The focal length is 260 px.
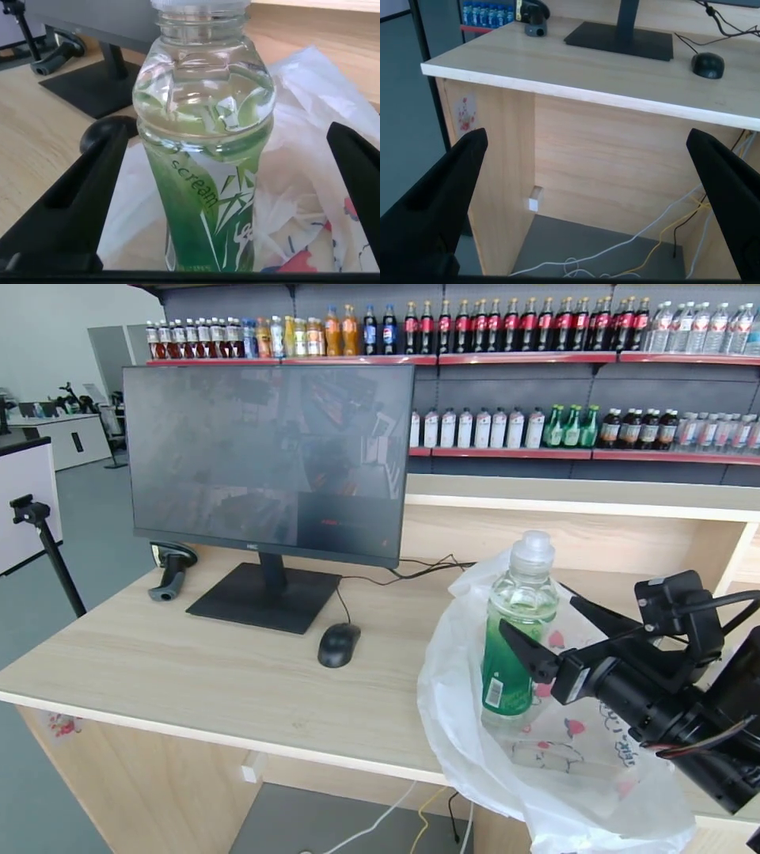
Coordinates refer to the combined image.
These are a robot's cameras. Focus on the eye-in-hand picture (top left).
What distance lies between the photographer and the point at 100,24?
0.412 metres

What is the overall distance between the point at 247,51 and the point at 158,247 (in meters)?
0.163

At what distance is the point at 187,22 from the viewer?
0.083m

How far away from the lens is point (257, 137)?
103 millimetres

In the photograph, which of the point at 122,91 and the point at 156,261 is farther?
the point at 122,91

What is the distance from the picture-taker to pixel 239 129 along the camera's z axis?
97 millimetres

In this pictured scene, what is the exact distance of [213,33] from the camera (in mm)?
85

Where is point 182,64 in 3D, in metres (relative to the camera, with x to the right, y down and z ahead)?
(-0.002, -0.027, 0.089)

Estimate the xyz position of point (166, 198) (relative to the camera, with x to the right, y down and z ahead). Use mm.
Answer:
(-12, 28, 130)

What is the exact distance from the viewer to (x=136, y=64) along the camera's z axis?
1.951 feet

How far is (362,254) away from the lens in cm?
17.8

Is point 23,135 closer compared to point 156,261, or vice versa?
point 156,261

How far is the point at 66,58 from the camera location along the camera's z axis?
65.0 centimetres

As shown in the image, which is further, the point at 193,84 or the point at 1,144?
the point at 1,144

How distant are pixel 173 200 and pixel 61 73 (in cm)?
59.2

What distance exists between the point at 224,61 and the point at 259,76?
0.018 meters

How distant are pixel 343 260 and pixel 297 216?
0.049 m

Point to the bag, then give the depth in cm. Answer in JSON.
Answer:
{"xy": [314, 87], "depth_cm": 19.6}

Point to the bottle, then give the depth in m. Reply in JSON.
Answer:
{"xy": [203, 157], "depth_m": 0.100}
